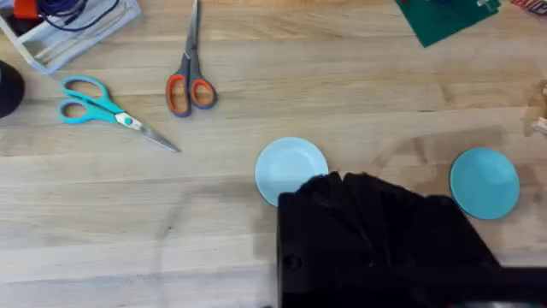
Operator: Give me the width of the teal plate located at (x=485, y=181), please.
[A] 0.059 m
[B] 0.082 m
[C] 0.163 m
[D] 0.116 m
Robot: [D]
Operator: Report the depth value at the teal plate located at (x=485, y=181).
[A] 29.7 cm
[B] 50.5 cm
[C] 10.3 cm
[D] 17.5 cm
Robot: [B]
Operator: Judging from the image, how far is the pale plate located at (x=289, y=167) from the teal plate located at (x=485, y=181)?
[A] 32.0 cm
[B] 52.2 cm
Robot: [A]
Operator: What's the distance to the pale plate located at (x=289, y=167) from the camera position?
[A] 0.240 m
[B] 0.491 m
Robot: [B]
